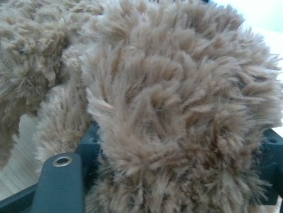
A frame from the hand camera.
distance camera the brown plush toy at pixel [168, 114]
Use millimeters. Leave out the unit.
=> 72
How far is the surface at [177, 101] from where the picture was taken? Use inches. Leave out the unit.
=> 2.8
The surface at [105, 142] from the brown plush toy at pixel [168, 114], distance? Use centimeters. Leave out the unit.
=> 2.3
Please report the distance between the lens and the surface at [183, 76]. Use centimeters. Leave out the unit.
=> 7.3
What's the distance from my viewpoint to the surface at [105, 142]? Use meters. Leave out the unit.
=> 0.073
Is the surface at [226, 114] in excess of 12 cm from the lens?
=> no
